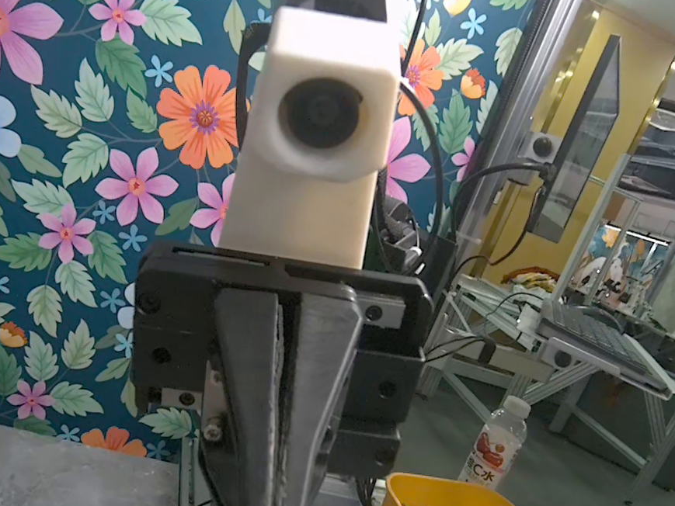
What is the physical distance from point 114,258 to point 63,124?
17.2 cm

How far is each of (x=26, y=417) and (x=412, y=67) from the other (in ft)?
2.340

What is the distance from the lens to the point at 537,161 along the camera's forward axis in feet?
2.533

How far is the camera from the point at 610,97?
27.30 inches

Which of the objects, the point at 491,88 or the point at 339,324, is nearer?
the point at 339,324

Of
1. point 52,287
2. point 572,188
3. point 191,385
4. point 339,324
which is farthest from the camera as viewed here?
point 572,188

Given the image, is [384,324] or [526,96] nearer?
[384,324]

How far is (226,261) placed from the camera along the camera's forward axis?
19.5cm

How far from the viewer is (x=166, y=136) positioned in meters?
0.666

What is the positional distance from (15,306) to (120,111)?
0.288 meters

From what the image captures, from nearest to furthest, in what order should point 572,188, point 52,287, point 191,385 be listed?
point 191,385, point 52,287, point 572,188

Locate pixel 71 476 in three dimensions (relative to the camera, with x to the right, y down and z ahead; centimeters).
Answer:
(-33.3, 26.1, 59.6)

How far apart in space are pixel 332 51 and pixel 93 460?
67.4 cm

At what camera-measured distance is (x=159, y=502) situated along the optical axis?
0.621 m

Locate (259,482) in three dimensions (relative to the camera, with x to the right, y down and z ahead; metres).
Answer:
(-0.019, 0.050, 0.116)

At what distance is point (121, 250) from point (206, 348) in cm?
56.2

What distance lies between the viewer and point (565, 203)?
29.64 inches

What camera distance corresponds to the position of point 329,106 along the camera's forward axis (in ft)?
0.448

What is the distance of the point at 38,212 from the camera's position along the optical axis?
64.5 centimetres

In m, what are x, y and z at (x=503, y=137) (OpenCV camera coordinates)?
(0.220, -0.144, 0.758)

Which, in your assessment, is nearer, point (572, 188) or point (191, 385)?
point (191, 385)

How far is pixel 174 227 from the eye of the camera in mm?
696

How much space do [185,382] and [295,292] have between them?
0.056m
